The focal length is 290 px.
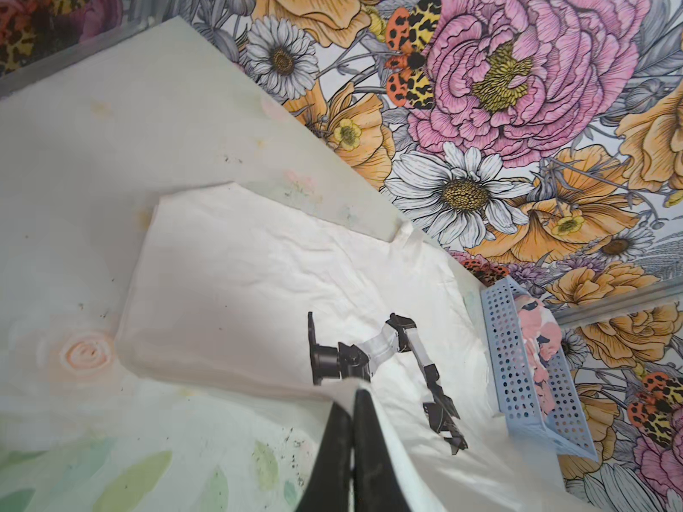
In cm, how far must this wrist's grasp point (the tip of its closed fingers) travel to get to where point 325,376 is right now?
29.4

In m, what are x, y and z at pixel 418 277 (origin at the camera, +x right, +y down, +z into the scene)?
(0.164, 0.040, 0.600)

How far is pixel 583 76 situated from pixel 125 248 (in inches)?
26.54

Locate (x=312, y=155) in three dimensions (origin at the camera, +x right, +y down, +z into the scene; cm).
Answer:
(-5.5, -17.9, 54.4)

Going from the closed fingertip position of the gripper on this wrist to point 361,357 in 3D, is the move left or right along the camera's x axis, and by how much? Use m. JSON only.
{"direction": "right", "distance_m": 0.026}

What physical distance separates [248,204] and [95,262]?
18.0cm

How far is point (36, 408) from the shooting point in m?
0.219

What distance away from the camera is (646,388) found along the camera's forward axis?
2.219ft

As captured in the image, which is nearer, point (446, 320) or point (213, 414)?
point (213, 414)

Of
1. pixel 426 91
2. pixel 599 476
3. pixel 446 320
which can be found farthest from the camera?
pixel 599 476

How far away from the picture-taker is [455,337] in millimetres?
605

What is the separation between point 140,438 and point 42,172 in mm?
242

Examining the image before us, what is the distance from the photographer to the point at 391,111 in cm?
53.0

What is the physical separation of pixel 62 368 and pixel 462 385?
0.572 m

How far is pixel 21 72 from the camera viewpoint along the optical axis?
0.313 meters

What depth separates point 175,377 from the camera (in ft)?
0.906

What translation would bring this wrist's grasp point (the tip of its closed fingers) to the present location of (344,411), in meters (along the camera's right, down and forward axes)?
(-0.002, -0.006, -0.012)

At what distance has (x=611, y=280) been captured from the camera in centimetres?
74.1

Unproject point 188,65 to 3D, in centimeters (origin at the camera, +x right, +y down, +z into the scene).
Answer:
(-23.0, -27.0, 43.9)

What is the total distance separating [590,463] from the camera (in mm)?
699

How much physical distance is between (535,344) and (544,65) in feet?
1.927

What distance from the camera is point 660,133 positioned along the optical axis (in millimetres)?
475

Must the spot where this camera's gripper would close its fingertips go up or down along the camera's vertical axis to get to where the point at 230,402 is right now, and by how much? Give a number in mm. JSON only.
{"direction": "down", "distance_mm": 88}

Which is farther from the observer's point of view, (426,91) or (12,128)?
(426,91)

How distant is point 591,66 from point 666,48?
9.5cm

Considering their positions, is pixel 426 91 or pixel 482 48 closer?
pixel 482 48

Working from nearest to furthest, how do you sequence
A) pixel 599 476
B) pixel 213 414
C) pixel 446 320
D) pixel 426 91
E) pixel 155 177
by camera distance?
pixel 213 414 < pixel 155 177 < pixel 426 91 < pixel 446 320 < pixel 599 476
